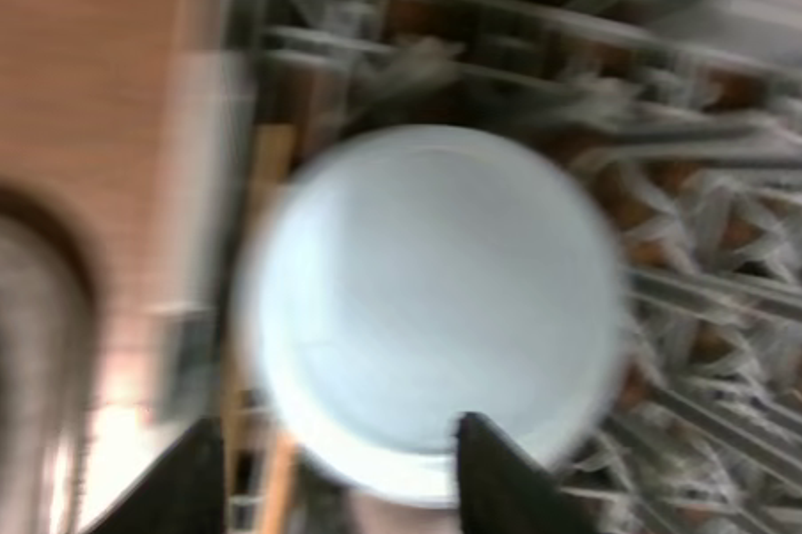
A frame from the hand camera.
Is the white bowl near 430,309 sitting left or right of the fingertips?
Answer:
right
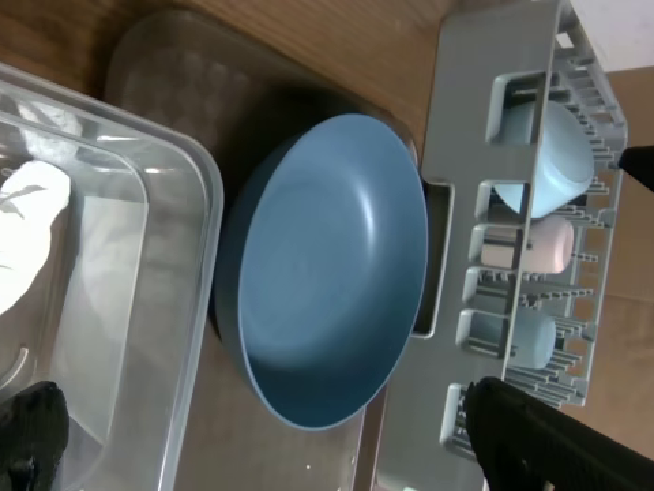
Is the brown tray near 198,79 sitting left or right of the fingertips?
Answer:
left
